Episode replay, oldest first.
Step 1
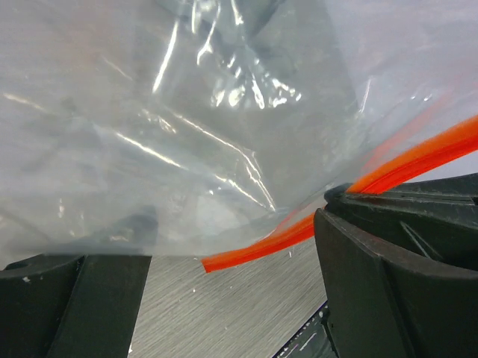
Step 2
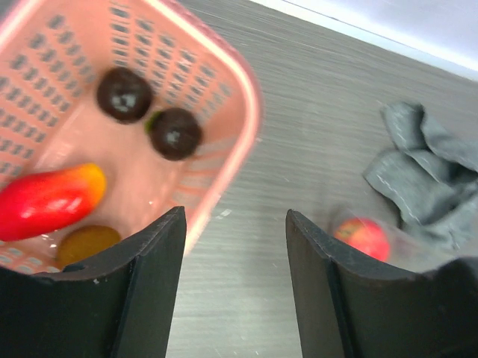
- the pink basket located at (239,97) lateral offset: 0.2 centimeters right.
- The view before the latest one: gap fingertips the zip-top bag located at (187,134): 21.1 centimeters.
